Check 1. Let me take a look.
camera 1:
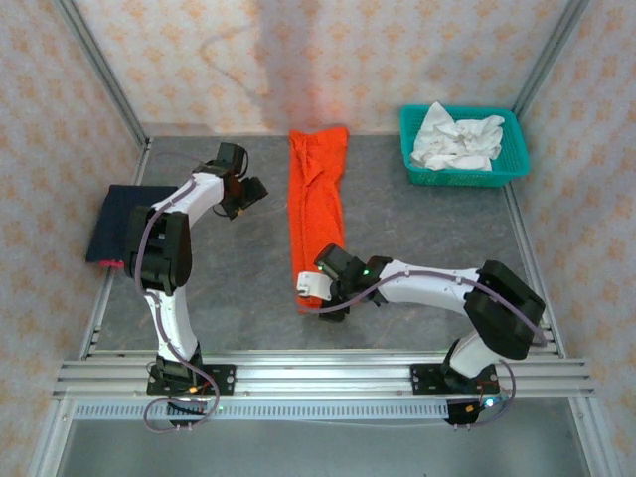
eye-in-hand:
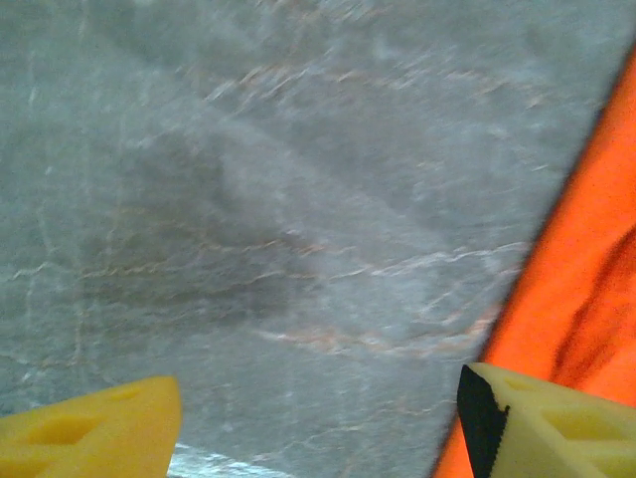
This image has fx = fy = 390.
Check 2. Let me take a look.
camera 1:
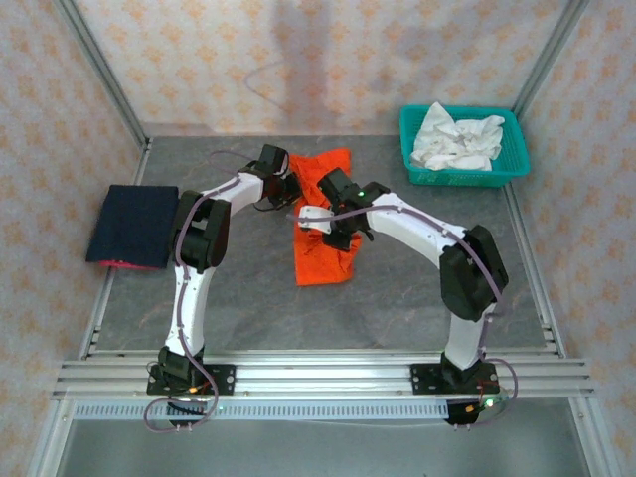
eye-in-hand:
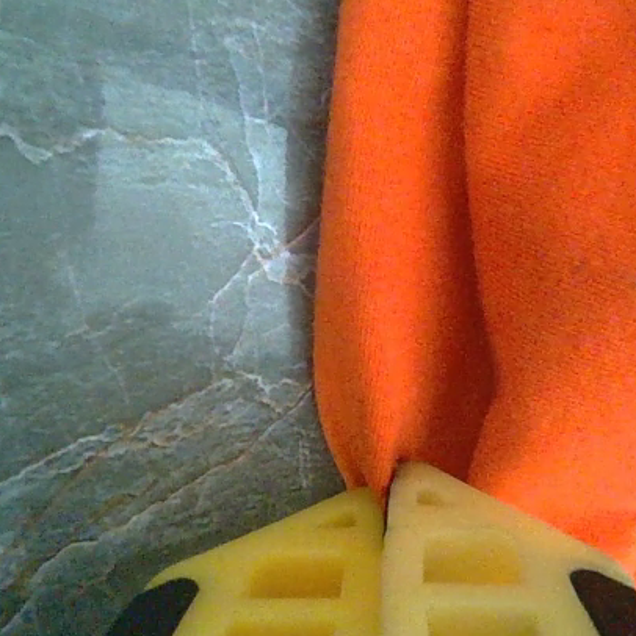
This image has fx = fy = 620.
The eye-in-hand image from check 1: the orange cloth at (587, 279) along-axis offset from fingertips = 8.8 cm.
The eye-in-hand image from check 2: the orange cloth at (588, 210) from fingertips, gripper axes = 2.8 cm right, 4.3 cm up and 1.2 cm forward.
